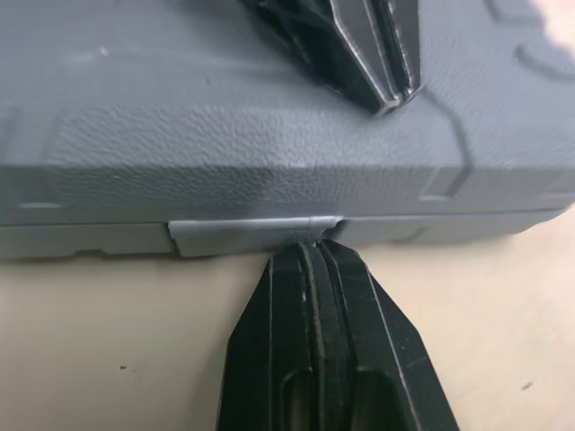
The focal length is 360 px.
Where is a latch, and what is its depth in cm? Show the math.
Location: (243, 235)
Endpoints: (172, 239), (322, 234)
Apparent span = √((322 - 172)² + (239 - 234)²) = 150 px
Physical span ≈ 3.5 cm
Distance from the camera = focal length · physical span / apparent span = 360 · 3.5 / 150 = 8.4 cm
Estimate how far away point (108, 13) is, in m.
0.078
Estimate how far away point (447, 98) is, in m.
0.083
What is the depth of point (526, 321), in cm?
11.4
